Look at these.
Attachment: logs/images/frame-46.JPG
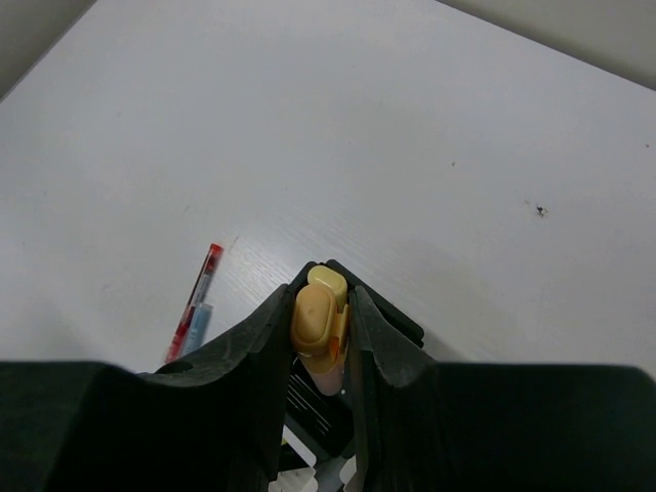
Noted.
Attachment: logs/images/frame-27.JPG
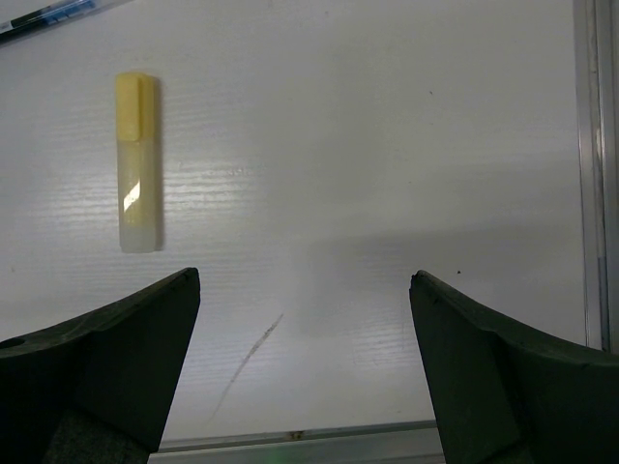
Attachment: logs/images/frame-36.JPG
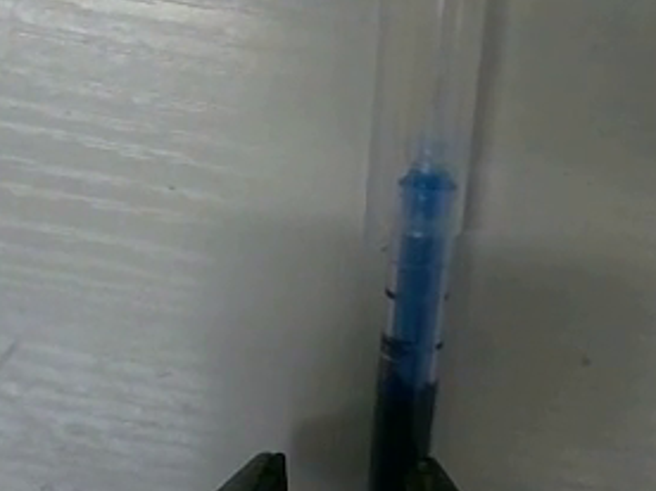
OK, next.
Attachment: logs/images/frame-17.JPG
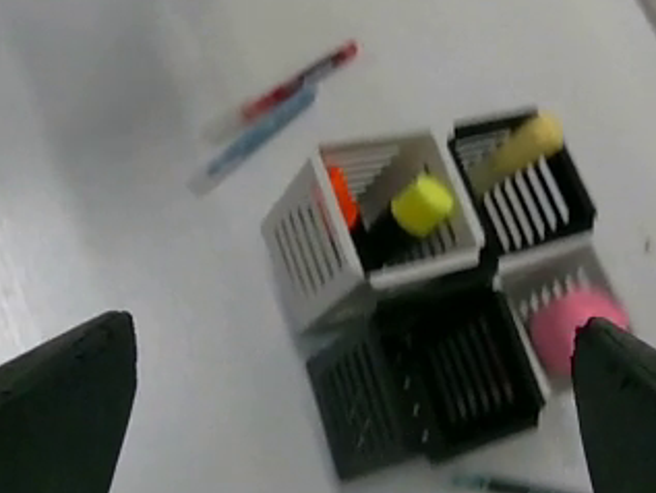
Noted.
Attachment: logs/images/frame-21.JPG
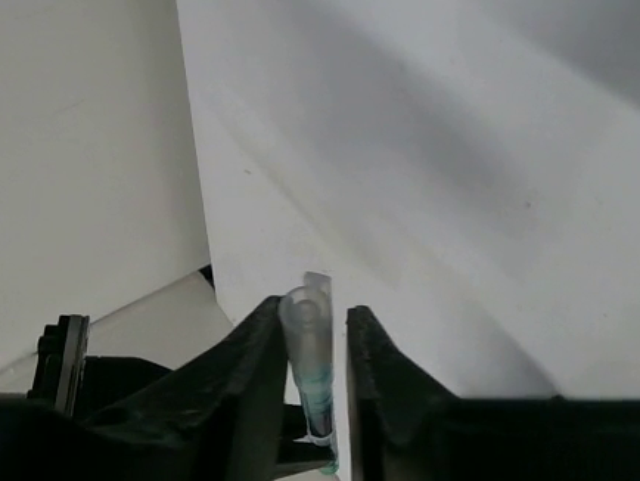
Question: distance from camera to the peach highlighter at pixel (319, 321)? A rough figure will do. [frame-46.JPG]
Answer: 132 mm

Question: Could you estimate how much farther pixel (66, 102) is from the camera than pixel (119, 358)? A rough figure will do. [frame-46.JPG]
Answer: 105 mm

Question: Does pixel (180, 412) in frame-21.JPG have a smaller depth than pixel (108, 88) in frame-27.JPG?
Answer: yes

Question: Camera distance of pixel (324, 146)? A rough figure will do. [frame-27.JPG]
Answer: 255 mm

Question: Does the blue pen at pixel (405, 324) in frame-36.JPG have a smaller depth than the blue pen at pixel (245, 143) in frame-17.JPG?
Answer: yes

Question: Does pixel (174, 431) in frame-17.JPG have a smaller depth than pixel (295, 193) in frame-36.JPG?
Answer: no

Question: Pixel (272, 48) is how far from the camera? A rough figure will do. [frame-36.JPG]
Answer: 141 mm

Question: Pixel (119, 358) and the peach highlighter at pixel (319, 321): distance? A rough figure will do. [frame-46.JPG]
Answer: 303 mm

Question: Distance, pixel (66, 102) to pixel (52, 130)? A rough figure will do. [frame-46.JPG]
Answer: 37 mm

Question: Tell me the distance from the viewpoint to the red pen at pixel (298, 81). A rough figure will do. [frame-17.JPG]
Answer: 565 mm

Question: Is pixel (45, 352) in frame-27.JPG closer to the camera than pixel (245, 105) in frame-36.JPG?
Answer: yes

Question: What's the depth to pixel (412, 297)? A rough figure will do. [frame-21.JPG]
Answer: 392 mm

